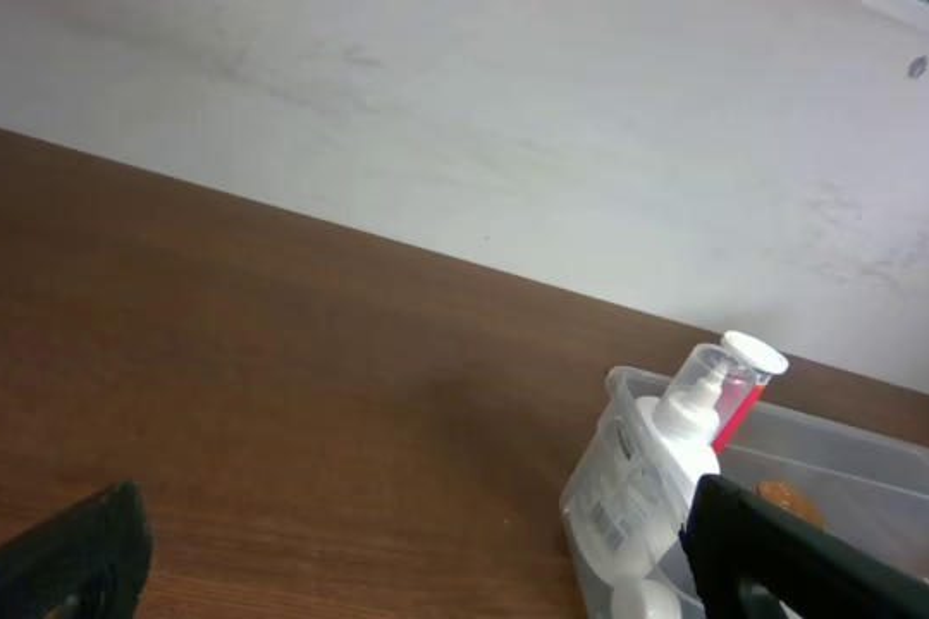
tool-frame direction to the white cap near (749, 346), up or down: Down
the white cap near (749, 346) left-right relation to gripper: Right
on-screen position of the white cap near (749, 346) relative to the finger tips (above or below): Above
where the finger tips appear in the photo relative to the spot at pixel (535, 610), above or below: Above
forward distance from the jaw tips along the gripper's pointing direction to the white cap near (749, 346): 189 mm
